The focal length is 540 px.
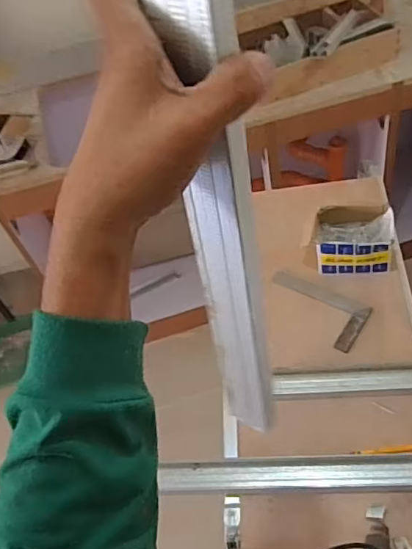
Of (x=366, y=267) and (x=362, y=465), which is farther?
(x=366, y=267)

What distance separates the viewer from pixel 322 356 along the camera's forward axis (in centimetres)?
87.7

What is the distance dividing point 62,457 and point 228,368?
0.210m

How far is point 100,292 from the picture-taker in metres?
0.324

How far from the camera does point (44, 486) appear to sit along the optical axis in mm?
304

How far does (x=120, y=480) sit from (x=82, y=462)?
0.086ft

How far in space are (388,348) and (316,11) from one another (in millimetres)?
1210

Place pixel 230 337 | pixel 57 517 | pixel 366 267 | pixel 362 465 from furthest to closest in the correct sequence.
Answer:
pixel 366 267 → pixel 362 465 → pixel 230 337 → pixel 57 517

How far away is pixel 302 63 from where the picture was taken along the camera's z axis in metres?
1.480

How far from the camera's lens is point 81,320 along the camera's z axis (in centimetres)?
31.5

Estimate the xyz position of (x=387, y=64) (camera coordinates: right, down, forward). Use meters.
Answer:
(0.537, -0.594, 1.571)

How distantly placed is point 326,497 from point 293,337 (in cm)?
26.2

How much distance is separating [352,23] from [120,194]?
143.5 centimetres

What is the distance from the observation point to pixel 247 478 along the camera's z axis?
2.570ft

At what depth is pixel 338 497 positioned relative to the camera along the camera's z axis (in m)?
0.746

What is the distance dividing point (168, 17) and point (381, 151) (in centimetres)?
149.1

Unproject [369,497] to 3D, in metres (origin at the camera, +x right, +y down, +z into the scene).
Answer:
(0.238, 0.326, 0.725)

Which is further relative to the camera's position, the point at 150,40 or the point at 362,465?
the point at 362,465

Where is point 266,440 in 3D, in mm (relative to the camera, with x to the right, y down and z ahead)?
(99, 264, 818)

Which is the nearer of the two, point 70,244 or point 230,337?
point 70,244

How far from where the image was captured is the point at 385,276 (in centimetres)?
94.3

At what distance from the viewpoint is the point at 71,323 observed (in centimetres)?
31.2

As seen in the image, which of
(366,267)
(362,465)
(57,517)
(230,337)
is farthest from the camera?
(366,267)
